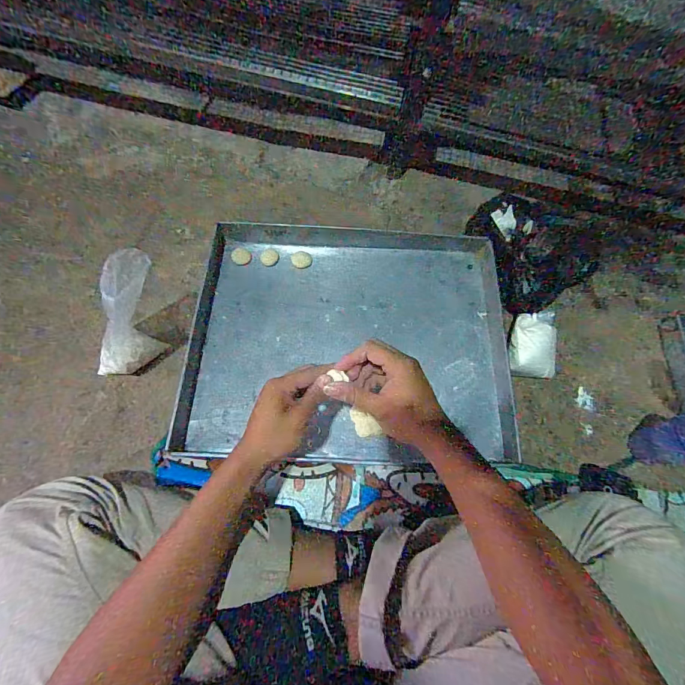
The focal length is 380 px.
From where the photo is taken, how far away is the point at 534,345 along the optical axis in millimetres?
618

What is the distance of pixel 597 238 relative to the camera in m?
0.657

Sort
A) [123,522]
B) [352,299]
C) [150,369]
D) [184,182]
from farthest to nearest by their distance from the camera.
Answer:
[184,182]
[352,299]
[150,369]
[123,522]

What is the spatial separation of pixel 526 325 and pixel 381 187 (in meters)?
0.430

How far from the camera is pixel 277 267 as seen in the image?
2.333ft

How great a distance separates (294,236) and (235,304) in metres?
0.180

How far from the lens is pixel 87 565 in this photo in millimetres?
380

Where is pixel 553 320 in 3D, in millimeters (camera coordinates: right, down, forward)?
(381, -41, 670)

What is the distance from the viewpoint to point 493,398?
62.5cm

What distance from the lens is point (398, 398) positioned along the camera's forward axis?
1.339 ft

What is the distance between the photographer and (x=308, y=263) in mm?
717

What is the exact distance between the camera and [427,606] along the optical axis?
1.299 ft

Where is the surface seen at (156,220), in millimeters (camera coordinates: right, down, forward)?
(-370, -244, 763)

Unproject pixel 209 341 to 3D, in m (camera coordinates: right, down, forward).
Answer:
(-0.225, -0.003, 0.645)

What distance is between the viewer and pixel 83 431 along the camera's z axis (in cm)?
58.9

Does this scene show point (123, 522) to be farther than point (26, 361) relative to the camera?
No

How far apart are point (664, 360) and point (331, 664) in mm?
757

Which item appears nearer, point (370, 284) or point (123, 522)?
point (123, 522)

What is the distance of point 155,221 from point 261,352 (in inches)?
14.39

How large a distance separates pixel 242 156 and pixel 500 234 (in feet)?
1.904

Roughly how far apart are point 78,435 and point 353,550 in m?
0.450

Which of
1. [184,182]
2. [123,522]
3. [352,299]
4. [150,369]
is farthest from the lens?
[184,182]

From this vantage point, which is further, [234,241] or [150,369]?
[234,241]
